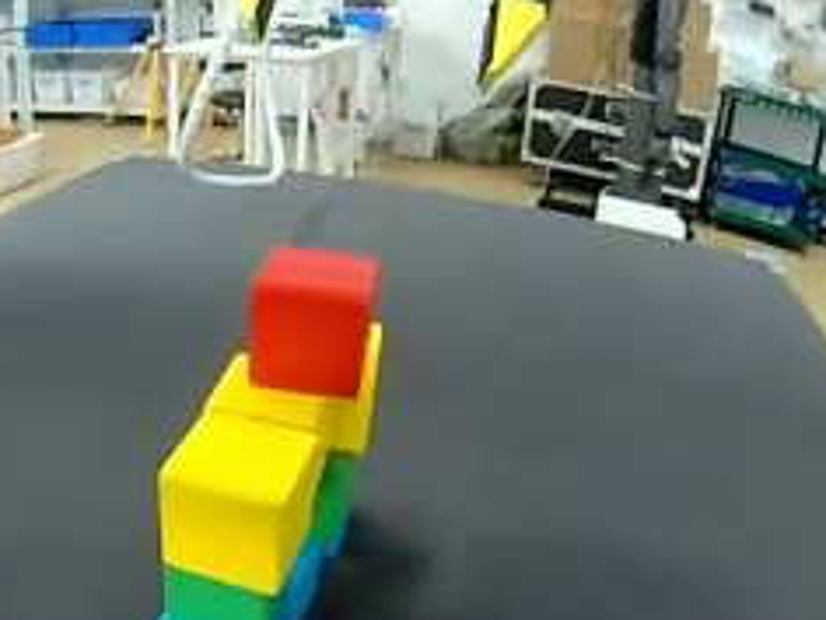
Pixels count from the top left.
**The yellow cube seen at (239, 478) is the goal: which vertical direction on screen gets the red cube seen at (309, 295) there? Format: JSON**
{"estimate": "down"}

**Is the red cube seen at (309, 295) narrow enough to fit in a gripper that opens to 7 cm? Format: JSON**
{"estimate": true}

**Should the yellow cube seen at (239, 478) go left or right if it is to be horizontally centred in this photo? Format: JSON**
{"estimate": "right"}

